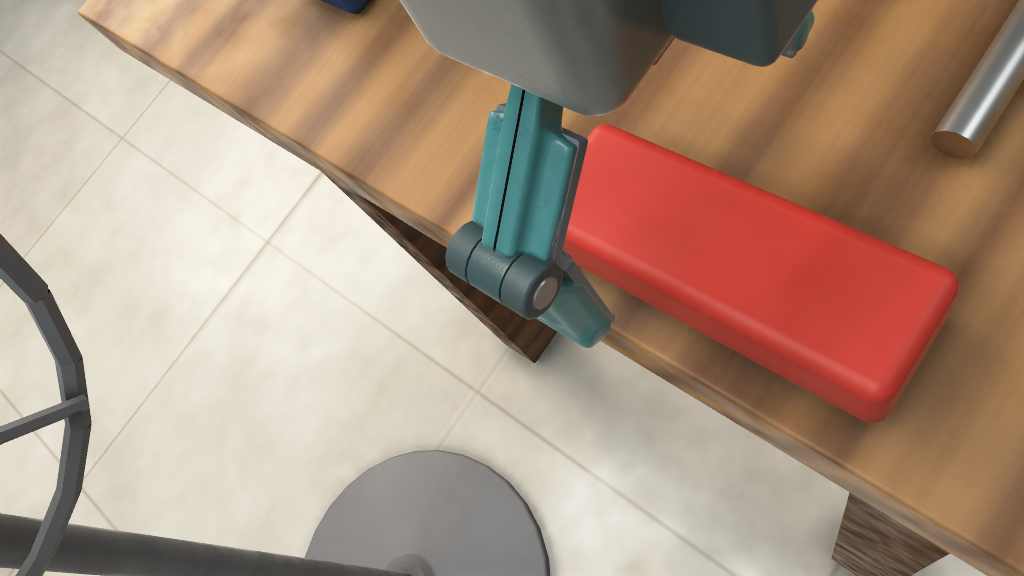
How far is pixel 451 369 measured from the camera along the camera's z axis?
3.748 ft

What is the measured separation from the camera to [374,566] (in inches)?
40.41

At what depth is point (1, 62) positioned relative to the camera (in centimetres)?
186.0

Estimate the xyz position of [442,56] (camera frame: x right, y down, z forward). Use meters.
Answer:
(-0.035, -0.116, 0.392)

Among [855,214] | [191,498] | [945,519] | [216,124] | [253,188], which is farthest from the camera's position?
[216,124]

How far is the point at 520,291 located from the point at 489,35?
0.195ft

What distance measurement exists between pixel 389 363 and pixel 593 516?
387 millimetres

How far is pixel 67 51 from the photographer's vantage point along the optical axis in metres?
1.786

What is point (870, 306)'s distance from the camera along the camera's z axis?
24.2 centimetres

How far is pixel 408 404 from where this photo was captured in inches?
45.03

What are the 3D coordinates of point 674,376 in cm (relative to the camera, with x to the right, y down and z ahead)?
(6.4, 3.5, 30.8)

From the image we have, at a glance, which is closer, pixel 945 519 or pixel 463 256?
pixel 463 256

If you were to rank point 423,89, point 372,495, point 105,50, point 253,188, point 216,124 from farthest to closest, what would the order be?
point 105,50 > point 216,124 > point 253,188 > point 372,495 > point 423,89

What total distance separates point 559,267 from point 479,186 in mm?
27

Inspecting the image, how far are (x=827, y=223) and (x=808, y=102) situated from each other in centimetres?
8.0

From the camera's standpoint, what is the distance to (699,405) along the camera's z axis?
1003mm

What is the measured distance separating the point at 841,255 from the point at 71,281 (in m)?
1.553

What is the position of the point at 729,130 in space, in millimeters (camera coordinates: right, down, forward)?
(89, -65, 322)

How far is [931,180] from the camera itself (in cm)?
28.6

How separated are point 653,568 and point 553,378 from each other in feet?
0.914

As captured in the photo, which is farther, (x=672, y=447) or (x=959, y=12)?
(x=672, y=447)

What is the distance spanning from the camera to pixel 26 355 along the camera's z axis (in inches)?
57.07

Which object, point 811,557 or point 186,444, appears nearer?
point 811,557
